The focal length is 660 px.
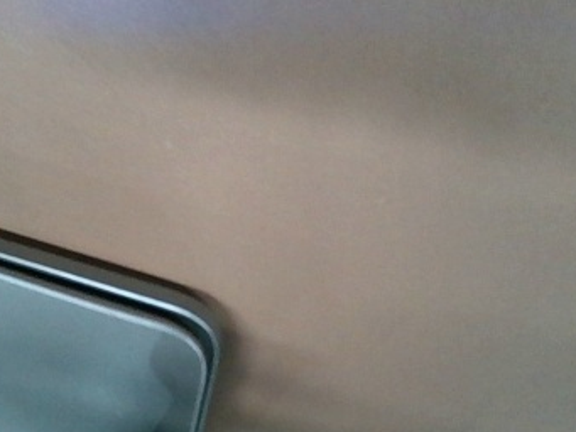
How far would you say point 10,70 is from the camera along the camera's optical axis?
12.3 centimetres

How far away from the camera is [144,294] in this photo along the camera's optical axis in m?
0.135

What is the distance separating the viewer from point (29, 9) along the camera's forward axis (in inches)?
4.60

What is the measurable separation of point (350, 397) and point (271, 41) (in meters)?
0.078

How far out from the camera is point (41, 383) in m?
0.146

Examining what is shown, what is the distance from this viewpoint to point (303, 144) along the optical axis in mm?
120

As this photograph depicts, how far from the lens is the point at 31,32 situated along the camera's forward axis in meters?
0.119

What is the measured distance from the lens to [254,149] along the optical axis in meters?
0.122

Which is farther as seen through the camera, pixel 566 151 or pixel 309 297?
pixel 309 297

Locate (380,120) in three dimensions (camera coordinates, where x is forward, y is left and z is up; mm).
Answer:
(116, -15, 16)

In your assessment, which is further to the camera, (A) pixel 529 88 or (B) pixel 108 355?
(B) pixel 108 355

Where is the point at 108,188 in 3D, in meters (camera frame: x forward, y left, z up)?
(0.131, 0.036, 0.006)

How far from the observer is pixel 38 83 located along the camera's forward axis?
123 millimetres

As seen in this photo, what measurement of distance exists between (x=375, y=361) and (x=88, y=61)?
8.3cm

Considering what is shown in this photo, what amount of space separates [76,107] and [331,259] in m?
0.057

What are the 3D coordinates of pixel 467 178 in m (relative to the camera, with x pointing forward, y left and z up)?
(0.118, -0.030, 0.006)

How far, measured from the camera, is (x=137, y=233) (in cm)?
13.5

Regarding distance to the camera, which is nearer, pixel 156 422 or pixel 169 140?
pixel 169 140

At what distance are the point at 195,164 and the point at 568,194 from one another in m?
0.065

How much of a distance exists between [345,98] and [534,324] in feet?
0.185
